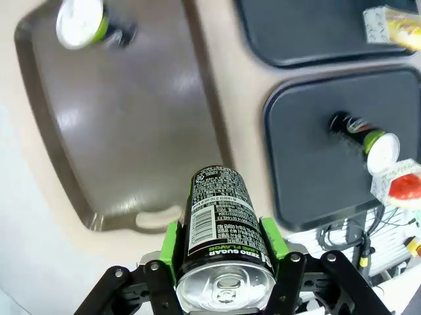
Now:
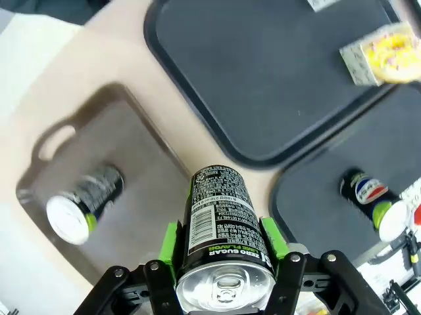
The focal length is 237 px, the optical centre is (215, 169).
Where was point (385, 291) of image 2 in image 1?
hidden
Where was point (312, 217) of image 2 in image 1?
[295, 145]
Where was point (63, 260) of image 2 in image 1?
[23, 121]
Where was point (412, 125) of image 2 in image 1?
[405, 105]
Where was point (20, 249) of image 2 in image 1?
out of view
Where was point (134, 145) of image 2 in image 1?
[158, 7]
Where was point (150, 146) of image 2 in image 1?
[172, 12]
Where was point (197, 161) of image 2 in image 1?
[210, 41]
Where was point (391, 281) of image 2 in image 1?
hidden
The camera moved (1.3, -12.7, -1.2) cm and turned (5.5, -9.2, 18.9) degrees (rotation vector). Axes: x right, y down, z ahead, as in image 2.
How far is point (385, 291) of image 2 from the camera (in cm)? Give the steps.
In image 1: hidden, so can't triangulate
Depth by eye ≈ 64.2 cm
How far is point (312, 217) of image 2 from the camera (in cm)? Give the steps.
In image 1: (295, 145)
Lens distortion: too large to triangulate
Depth by eye ≈ 34.1 cm
